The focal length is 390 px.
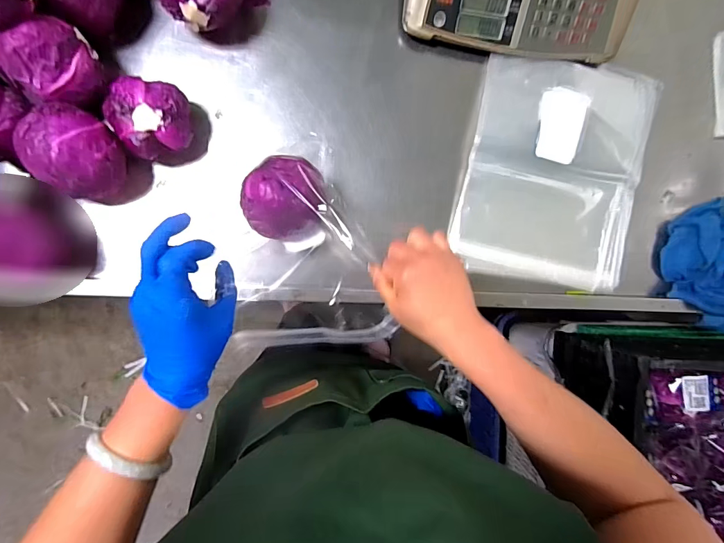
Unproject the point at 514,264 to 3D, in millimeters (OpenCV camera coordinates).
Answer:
(243, -12, 618)

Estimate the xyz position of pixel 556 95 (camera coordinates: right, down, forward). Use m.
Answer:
(0.298, -0.271, 0.597)

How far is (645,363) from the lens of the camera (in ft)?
1.781

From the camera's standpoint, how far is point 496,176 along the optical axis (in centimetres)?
60.5

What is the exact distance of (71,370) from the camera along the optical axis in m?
1.287

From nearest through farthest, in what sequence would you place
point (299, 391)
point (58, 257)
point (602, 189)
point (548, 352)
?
point (299, 391), point (58, 257), point (602, 189), point (548, 352)

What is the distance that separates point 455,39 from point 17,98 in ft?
1.974

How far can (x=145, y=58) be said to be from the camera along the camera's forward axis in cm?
56.4

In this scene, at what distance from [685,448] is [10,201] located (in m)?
1.110

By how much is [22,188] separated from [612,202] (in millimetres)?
875

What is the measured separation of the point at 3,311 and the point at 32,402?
0.303 meters

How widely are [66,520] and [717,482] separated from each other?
0.964 meters

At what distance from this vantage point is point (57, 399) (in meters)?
1.256

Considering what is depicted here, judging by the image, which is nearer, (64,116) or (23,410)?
(64,116)

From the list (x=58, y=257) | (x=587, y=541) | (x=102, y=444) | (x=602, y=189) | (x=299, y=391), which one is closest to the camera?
(x=587, y=541)

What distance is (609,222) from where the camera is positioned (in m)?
0.627

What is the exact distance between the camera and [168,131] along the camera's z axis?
516mm

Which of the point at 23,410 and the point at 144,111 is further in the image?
the point at 23,410

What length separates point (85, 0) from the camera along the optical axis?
49.4 centimetres

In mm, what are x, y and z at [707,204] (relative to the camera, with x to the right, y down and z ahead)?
(570, -110, 643)

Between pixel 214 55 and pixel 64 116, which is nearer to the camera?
pixel 64 116

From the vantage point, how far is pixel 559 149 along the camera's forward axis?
0.595 metres

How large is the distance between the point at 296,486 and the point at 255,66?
0.579 m
